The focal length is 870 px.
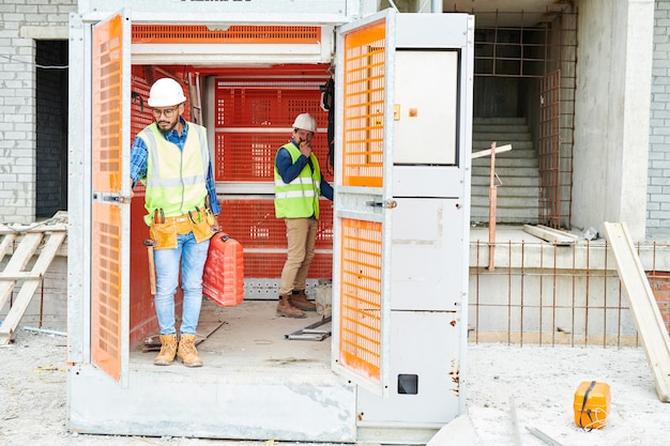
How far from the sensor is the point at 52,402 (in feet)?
21.0

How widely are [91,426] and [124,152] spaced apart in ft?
6.15

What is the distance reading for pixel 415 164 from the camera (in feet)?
18.2

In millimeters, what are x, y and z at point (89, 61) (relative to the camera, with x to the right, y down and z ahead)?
(-1580, -1040, 5570)

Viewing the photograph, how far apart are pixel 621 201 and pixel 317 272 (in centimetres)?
334

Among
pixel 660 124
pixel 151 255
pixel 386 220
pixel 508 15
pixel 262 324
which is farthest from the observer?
pixel 508 15

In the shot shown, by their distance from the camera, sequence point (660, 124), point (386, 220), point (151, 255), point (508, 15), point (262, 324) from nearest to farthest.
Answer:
1. point (386, 220)
2. point (151, 255)
3. point (262, 324)
4. point (660, 124)
5. point (508, 15)

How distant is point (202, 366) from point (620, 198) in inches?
211

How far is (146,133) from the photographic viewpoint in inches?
229

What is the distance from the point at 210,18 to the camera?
5.39 meters

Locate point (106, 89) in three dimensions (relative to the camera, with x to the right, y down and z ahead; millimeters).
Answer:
(-1422, -832, 5387)

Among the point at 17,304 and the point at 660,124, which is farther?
the point at 660,124

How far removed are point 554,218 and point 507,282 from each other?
2.56m

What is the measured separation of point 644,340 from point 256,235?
379 cm

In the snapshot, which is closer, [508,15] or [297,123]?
[297,123]

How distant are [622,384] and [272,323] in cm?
295

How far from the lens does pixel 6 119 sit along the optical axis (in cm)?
1088

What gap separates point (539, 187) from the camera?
12.7 m

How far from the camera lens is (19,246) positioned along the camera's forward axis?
9.32 meters

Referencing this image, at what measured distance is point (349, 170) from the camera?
5.48 m

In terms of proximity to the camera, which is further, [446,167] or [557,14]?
[557,14]

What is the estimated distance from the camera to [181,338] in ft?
19.3

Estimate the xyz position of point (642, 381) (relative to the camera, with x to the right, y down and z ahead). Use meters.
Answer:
(2.55, 1.31, 7.17)
